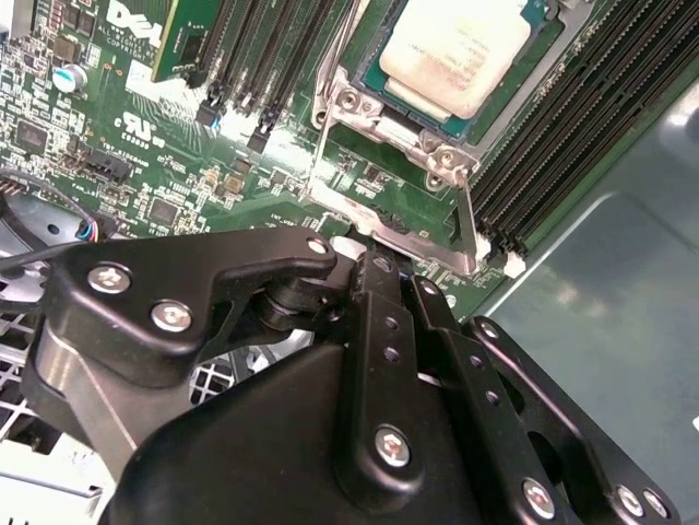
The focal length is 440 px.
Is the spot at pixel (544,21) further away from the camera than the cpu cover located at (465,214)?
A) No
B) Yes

A) No

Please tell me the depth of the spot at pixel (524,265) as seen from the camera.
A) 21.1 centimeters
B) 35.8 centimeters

A) 21.1 centimeters

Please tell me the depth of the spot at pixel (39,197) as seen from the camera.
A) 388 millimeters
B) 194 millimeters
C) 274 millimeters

B) 194 millimeters

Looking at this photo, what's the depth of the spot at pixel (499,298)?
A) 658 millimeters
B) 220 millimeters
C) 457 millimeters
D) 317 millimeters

B) 220 millimeters

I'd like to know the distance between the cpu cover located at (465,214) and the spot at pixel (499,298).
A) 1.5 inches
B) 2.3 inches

B) 2.3 inches

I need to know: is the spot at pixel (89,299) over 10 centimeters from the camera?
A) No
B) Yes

A) No

